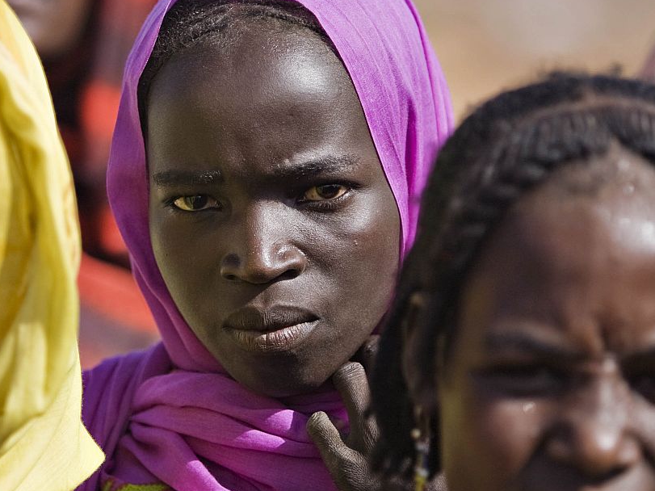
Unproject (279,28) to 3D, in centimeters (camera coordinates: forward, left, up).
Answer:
(583, 10, 46)

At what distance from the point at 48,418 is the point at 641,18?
36867 mm

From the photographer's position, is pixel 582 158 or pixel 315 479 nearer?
pixel 582 158

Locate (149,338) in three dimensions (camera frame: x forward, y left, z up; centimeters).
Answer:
(1098, 71, -38)

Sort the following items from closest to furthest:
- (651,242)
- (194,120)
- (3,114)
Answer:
(651,242) → (3,114) → (194,120)

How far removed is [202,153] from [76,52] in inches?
278

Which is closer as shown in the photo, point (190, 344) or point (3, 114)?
point (3, 114)

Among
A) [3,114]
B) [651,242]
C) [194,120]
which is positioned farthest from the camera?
[194,120]

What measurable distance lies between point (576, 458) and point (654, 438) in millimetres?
138

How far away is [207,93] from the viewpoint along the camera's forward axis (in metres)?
5.67

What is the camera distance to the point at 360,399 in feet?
17.9

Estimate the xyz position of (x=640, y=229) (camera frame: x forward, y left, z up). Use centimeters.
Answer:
(389, -44, 2)

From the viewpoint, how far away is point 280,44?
5.75 meters

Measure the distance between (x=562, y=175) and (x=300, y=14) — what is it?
2022 mm

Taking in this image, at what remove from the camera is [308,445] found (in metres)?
5.69

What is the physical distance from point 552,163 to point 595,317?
0.30m

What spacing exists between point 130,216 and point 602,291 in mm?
2780

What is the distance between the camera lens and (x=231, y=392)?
19.3 feet

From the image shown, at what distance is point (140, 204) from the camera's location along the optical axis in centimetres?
642

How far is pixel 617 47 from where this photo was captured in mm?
38724

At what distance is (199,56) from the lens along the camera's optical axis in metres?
5.81

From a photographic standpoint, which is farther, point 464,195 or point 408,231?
point 408,231

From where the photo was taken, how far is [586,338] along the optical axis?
3807mm
